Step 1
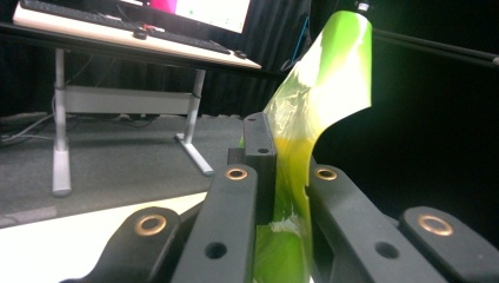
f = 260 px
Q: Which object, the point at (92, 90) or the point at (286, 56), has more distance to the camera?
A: the point at (286, 56)
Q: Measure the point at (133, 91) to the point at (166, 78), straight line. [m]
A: ~0.45 m
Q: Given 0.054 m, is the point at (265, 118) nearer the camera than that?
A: no
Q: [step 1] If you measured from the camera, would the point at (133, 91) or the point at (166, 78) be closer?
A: the point at (133, 91)
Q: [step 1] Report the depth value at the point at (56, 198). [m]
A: ~1.14 m
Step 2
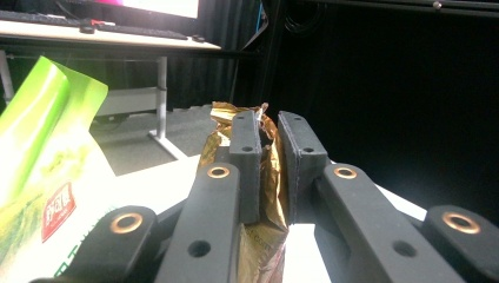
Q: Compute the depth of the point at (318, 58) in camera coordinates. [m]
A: ~1.19 m
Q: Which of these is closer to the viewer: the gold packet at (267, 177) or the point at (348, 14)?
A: the gold packet at (267, 177)
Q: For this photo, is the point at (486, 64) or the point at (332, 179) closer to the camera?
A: the point at (332, 179)
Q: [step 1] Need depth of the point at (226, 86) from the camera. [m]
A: ~2.34 m
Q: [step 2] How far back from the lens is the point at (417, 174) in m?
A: ~0.97 m
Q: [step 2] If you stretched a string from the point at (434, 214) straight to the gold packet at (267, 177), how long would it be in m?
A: ~0.05 m
